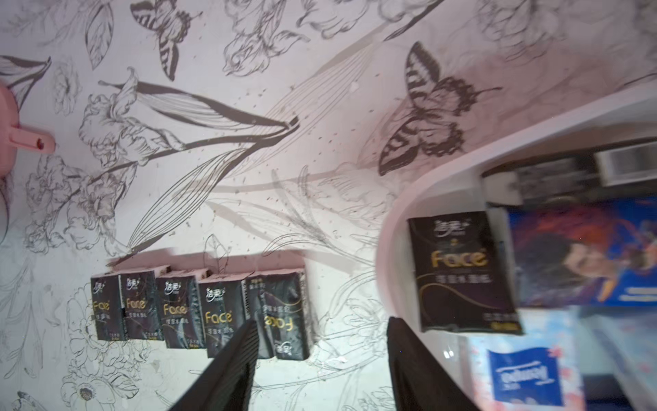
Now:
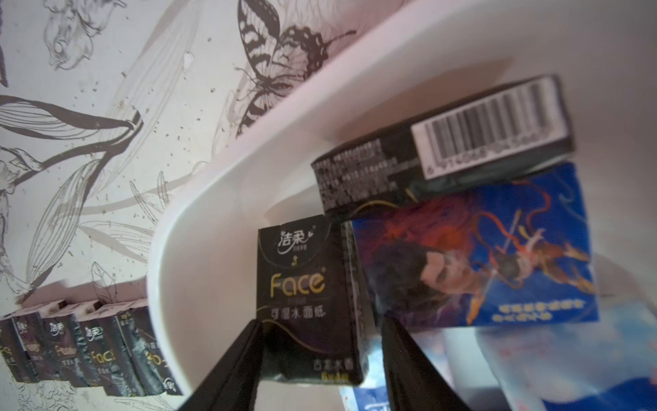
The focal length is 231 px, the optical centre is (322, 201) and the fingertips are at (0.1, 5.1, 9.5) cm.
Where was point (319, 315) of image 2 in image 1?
[485, 281]
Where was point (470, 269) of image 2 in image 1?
[606, 259]
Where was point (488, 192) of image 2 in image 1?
[621, 207]
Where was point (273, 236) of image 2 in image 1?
[428, 224]
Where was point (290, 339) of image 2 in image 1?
[457, 298]
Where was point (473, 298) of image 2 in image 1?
[606, 281]
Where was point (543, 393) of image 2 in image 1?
out of view
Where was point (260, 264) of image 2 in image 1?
[416, 244]
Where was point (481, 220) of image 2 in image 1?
[617, 224]
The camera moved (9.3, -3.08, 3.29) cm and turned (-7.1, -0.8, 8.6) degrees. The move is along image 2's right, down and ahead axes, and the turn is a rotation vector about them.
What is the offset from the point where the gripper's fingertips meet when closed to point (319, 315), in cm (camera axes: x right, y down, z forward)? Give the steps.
Match in image 1: (485, 281)
Lens distortion: small
Without the rotation = (485, 281) rotated by (7.1, 0.8, -8.6) degrees = (493, 226)
Disparity in x = 493 - 319 = 174 px
Pixels from centre = 493 - 322 = 171 px
Depth = (focal length · move right - pixels from centre · move ahead) / disparity = (231 · 9.3 - 171 · 3.29) / 174 = (2148.3 - 562.59) / 174 = 1585.71 / 174 = 9.1 cm
Right of the camera ≈ -0.1 cm
Down from the camera ≈ 4.2 cm
From the fingertips = (right, down, depth) - fingertips = (-0.1, 4.2, 9.1) - (0.1, 5.1, 9.5) = (-0.2, -0.9, -0.4) cm
Between the fingers? yes
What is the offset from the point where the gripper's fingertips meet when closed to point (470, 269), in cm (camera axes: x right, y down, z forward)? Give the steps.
Match in image 1: (606, 259)
Lens distortion: small
Without the rotation = (606, 259) rotated by (7.1, 0.8, -8.6) degrees = (614, 187)
Disparity in x = 614 - 470 = 144 px
Pixels from centre = 614 - 322 = 292 px
Depth = (focal length · move right - pixels from centre · move ahead) / disparity = (231 · 9.3 - 292 · 3.29) / 144 = (2148.3 - 960.68) / 144 = 1187.62 / 144 = 8.2 cm
Right of the camera = (x - centre x) · depth / focal length = (470 - 322) · 8.2 / 231 = 5.3 cm
Down from the camera = (y - centre y) · depth / focal length = (269 - 201) · 8.2 / 231 = 2.4 cm
From the fingertips = (right, down, depth) - fingertips = (5.3, 2.4, 8.2) - (0.1, 5.1, 9.5) = (5.2, -2.7, -1.3) cm
Between the fingers? no
